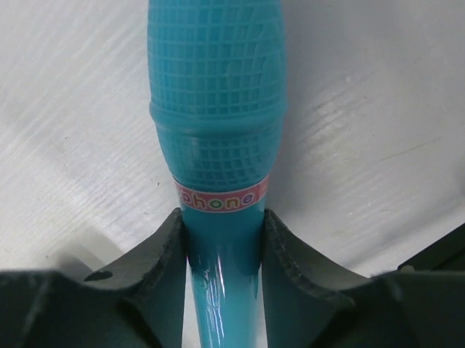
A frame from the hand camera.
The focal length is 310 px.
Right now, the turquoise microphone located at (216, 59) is 82 mm from the gripper tips.
